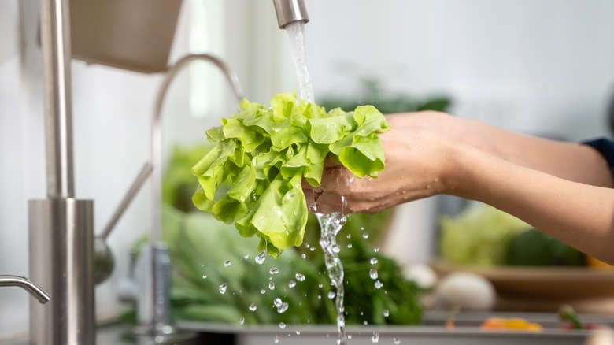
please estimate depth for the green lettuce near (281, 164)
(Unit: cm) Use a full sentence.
The range from the camera to the green lettuce near (281, 164) is 98.1 cm.
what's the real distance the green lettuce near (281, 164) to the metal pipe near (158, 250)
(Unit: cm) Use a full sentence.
A string stretched from the green lettuce near (281, 164) to the metal pipe near (158, 250) would measure 39.3 cm.
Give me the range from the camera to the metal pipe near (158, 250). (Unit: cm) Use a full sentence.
Measured from the camera, the metal pipe near (158, 250) is 133.4 cm away.
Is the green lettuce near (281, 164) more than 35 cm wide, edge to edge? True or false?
false
